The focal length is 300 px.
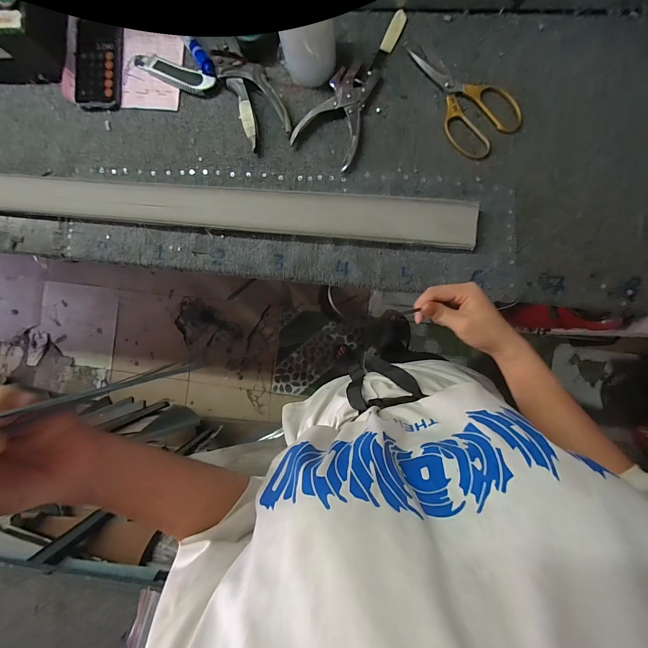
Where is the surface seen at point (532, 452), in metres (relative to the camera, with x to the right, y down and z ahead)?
(0.140, 0.087, 0.203)

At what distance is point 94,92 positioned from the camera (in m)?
0.48

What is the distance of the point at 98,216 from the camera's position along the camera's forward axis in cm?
49.1

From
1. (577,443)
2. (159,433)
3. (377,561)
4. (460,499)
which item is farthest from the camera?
(159,433)

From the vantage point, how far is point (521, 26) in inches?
17.43

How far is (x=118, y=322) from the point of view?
1.44 meters

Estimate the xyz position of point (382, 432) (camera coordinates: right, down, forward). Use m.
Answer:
(0.051, 0.095, 0.263)

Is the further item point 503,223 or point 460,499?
point 503,223

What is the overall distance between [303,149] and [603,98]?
16.94 inches

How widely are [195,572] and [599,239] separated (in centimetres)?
61.4

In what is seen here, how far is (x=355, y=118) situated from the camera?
1.460 ft

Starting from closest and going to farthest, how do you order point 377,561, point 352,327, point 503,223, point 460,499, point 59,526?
point 377,561
point 460,499
point 503,223
point 59,526
point 352,327

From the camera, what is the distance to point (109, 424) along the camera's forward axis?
1.14 meters

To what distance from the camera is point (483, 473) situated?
205mm

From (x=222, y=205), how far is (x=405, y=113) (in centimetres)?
31.0

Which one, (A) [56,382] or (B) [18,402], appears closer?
(B) [18,402]

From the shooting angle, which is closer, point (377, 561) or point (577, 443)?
point (377, 561)

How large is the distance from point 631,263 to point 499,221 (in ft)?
0.61

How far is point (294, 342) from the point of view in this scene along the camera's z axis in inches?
54.39

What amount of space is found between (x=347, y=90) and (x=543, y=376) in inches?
18.43

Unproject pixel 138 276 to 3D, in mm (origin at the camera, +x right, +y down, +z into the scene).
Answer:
(-863, -220, 1409)

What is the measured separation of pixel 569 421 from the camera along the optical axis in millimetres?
332

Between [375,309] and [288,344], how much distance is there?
41.9 centimetres
